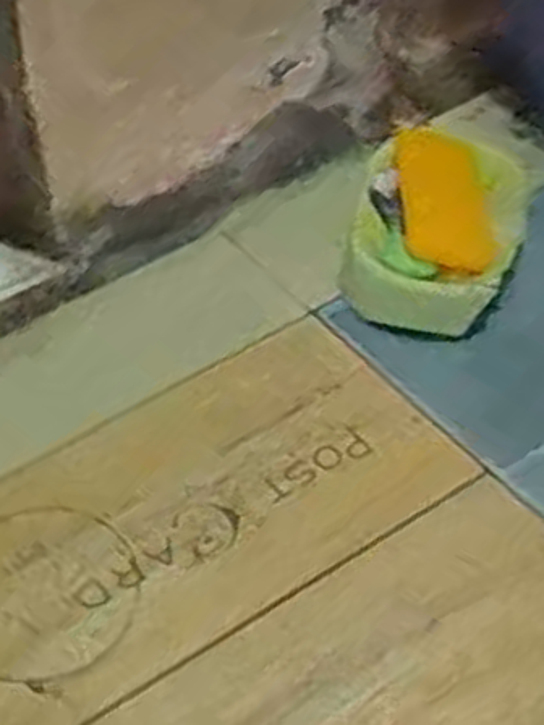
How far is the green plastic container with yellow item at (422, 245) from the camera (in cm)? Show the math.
Edge pixels: (465, 139), (407, 331)
Actual size ≈ 11.6 cm
Size in pixels = √((465 − 407)² + (331 − 139)²) = 201 px
Focal length ≈ 1150 px
Distance = focal length × actual size / size in pixels = 1150 × 11.6 / 201 = 66.4 cm
